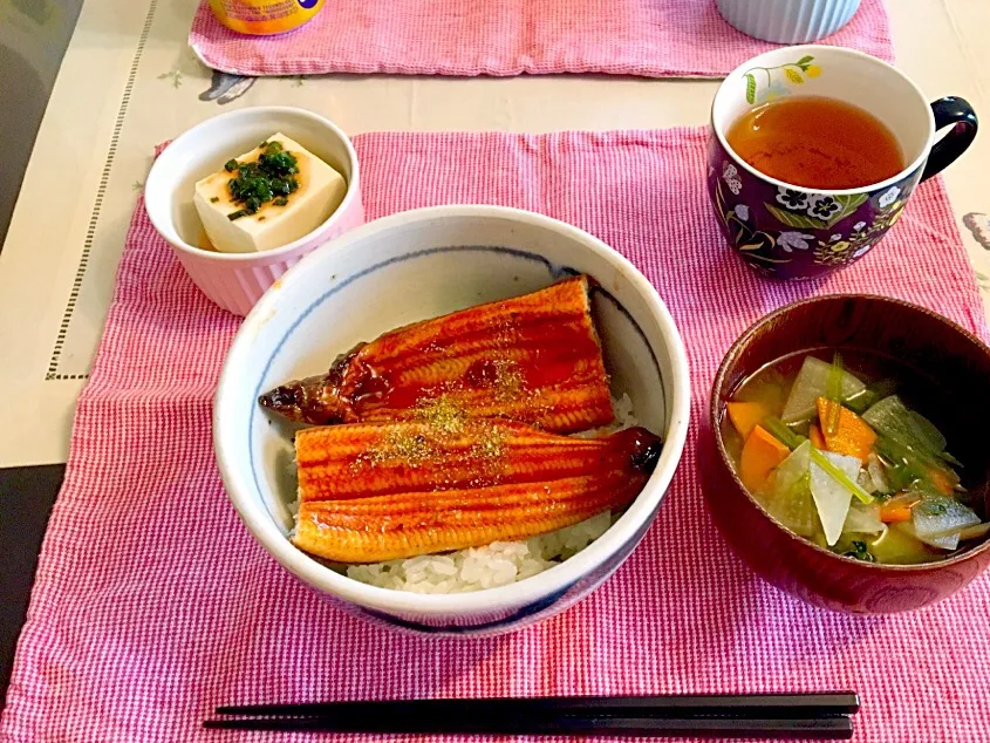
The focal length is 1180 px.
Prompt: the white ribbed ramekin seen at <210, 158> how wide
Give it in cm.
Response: 8.6 cm

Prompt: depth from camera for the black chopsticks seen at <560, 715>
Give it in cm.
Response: 40.3 cm

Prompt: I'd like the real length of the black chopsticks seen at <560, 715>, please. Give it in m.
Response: 0.222 m

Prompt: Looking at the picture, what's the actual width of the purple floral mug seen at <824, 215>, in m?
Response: 0.090 m

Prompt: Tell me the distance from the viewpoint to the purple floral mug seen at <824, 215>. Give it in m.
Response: 0.456 m

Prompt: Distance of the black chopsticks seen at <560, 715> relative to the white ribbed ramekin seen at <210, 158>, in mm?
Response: 287 mm

